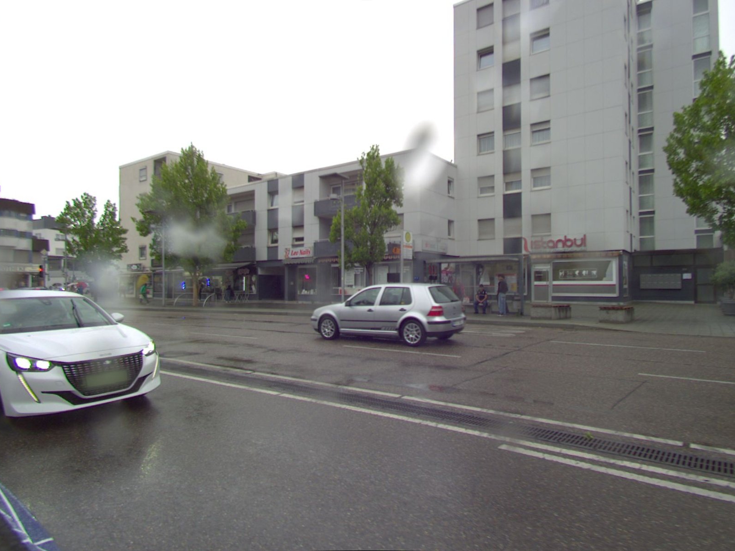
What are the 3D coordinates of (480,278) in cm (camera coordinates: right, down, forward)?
(743, 15, 3001)

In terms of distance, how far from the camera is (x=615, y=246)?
83.0ft

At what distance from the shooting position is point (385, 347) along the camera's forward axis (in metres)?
10.1

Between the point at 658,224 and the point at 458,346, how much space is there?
2685cm

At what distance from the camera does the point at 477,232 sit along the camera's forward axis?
3028cm

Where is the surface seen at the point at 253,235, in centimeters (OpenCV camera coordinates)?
(-884, -300, 3565)

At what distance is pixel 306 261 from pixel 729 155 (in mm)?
23889

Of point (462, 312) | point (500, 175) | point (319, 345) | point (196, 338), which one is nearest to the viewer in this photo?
point (462, 312)

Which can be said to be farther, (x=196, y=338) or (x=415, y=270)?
(x=415, y=270)

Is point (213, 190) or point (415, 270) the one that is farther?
point (213, 190)

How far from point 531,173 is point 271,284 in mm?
20880

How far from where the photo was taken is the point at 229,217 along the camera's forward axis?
3329 centimetres

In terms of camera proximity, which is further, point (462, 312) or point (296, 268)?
point (296, 268)

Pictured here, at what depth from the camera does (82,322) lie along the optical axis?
21.4 ft

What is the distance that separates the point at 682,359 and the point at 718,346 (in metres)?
2.11

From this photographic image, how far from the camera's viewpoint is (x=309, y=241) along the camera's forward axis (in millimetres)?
32129

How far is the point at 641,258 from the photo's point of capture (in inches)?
1117

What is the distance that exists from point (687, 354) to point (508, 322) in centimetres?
637

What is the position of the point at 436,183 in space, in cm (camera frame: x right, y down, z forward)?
(432, -565, 2887)

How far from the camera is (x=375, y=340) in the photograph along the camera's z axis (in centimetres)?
1120

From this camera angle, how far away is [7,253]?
2881 inches

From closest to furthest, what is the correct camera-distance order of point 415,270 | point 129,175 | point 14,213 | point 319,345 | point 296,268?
point 319,345 → point 415,270 → point 296,268 → point 129,175 → point 14,213

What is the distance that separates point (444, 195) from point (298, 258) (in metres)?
11.1
